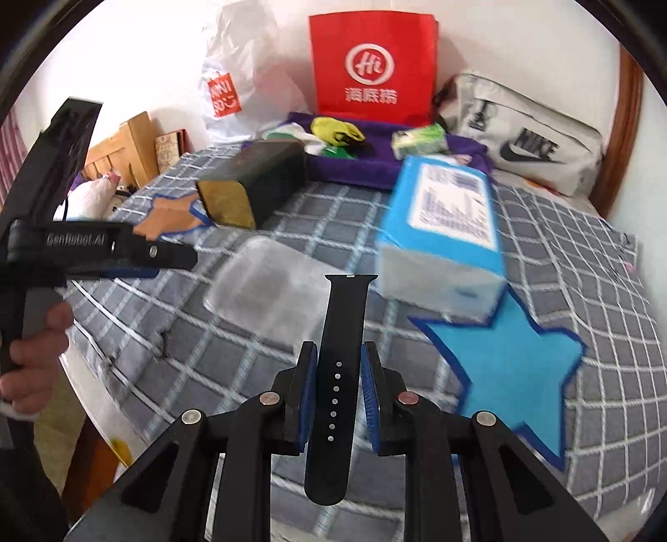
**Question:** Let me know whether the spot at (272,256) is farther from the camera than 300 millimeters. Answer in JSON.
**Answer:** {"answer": false}

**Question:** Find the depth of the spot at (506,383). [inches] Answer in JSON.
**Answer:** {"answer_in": 5.5}

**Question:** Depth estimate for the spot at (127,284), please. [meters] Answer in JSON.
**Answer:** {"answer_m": 0.215}

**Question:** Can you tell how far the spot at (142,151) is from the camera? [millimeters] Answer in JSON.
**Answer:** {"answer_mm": 639}

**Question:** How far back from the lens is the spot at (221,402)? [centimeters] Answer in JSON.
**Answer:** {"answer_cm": 14.5}

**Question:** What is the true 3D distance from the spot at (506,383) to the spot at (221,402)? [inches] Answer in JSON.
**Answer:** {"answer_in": 7.6}

